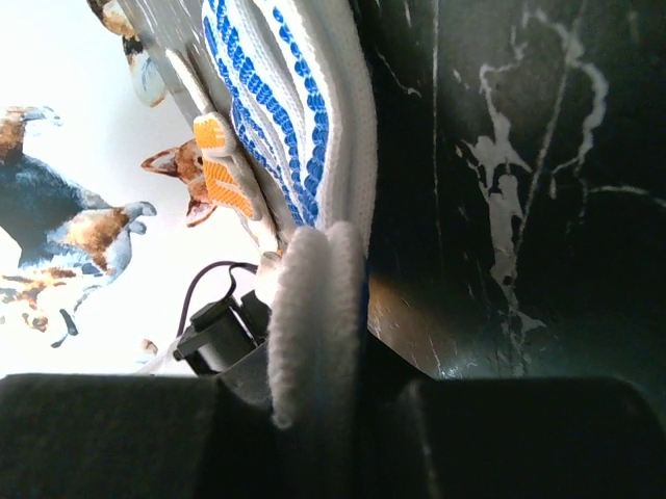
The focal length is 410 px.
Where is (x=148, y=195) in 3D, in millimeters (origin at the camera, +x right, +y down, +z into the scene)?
(-322, -101, 704)

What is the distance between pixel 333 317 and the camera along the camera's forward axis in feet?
0.230

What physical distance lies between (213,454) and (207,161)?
34.1 centimetres

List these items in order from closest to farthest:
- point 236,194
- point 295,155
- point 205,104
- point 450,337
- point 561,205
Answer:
point 561,205 < point 295,155 < point 450,337 < point 205,104 < point 236,194

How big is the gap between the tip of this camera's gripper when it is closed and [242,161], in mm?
177

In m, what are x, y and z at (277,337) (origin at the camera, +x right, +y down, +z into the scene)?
(-0.009, 0.014, 0.066)

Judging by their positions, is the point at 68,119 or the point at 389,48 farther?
the point at 68,119

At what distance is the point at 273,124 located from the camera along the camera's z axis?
0.367ft

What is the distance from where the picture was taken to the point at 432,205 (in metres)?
0.091

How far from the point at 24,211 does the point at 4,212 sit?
2.4 cm

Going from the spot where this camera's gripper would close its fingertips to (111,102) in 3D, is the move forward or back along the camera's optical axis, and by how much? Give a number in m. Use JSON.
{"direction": "forward", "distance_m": 0.475}

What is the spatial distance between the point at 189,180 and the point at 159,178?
5.1 centimetres

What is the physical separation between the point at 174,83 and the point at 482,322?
479 millimetres

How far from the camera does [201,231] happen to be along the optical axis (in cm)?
77.6

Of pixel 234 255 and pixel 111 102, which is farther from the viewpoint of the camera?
pixel 234 255

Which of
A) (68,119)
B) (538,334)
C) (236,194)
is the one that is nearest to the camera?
(538,334)

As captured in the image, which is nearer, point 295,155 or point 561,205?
point 561,205

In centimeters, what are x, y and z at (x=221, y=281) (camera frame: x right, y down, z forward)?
(-23.1, 5.6, 83.8)

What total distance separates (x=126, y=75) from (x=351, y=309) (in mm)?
695

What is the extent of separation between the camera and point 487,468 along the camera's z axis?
29 millimetres

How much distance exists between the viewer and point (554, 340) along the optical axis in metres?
0.078

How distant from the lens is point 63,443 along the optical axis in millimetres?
30

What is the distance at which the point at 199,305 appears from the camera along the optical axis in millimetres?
837

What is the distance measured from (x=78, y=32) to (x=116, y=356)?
565mm

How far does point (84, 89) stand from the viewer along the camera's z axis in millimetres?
602

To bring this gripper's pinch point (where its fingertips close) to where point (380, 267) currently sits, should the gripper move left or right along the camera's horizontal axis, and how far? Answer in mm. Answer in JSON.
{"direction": "right", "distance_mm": 20}

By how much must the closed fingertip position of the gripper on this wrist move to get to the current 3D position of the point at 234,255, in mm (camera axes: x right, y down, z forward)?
(-198, -17, 679)
